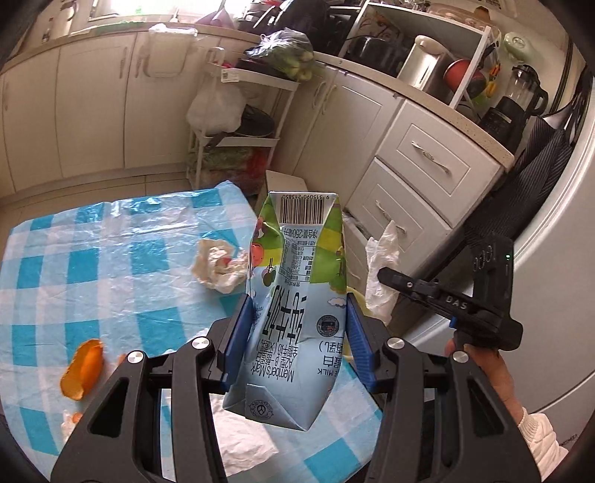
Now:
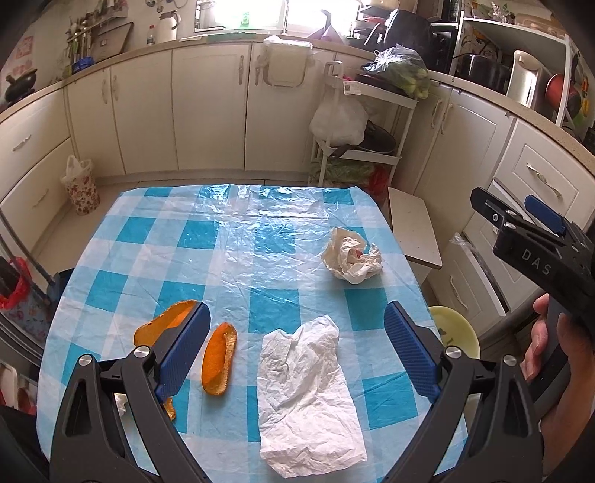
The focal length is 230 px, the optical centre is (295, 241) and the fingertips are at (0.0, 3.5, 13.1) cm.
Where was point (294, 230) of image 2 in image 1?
[166, 244]
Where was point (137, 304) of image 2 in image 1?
[51, 352]
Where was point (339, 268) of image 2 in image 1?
[209, 279]
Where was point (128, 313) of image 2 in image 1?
[47, 363]
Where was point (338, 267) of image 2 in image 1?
[209, 279]
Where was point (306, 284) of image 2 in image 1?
[184, 299]
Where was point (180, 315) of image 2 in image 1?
[87, 356]
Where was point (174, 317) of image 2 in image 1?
[83, 359]
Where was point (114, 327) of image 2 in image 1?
[42, 380]
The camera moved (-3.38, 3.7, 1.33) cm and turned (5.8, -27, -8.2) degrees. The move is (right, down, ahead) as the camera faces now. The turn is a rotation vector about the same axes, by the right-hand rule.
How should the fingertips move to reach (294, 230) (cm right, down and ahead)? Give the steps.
In image 1: (166, 244)
Lens distortion: too large to triangulate
Estimated depth ≈ 33.4 cm
Right of the camera = (x − centre x) × depth / focal length = (294 − 295) × 33.4 / 230 = -0.1 cm
Down from the camera = (y − centre y) × depth / focal length = (230 − 241) × 33.4 / 230 = -1.6 cm
Offset = (right, down, depth) − fingertips = (-0.1, -1.6, 33.4) − (0.0, 3.5, 13.1) = (-0.1, -5.1, 20.3) cm
If I closed now, would that point be between the fingertips? no
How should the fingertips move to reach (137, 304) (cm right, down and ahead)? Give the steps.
In image 1: (51, 352)
Lens distortion: too large to triangulate
Estimated depth ≈ 21.3 cm
Right of the camera ≈ -18.5 cm
Down from the camera ≈ 7.3 cm
Offset = (right, down, depth) − fingertips = (-18.5, 7.3, 21.3) − (0.0, 3.5, 13.1) = (-18.5, 3.8, 8.2) cm
If I closed now, would that point be between the fingertips? no
